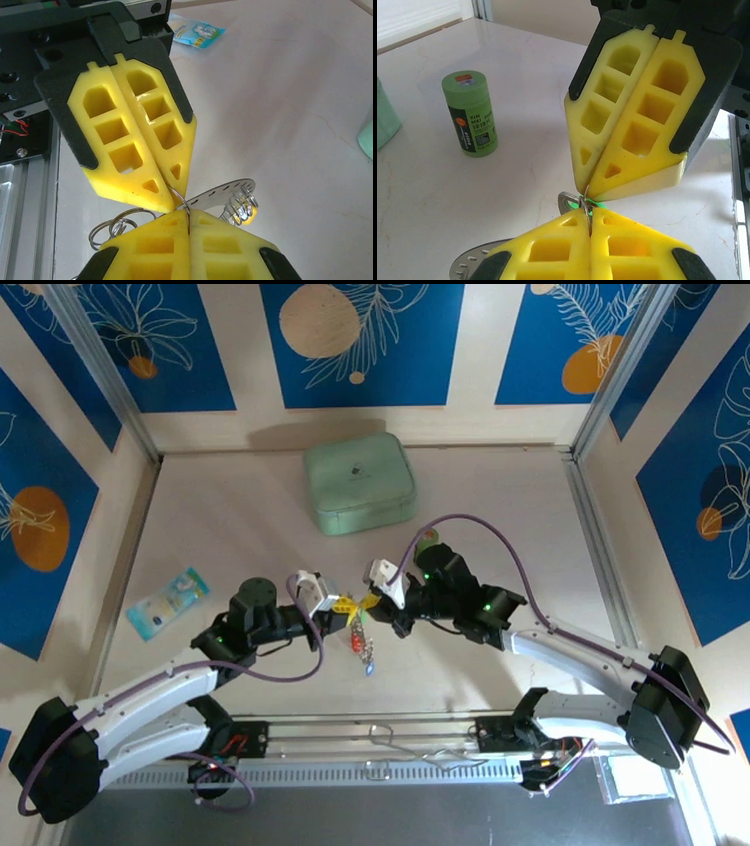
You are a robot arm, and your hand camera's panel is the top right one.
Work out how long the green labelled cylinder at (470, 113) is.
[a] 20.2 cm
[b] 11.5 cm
b
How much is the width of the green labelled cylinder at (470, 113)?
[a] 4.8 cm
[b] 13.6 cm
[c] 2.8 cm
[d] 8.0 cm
a
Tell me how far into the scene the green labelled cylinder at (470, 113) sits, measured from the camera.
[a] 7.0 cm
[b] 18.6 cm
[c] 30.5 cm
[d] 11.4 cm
c
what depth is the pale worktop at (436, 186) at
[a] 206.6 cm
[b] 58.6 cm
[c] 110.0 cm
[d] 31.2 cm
d
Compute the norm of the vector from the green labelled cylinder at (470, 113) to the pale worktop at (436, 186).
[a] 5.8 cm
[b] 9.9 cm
b
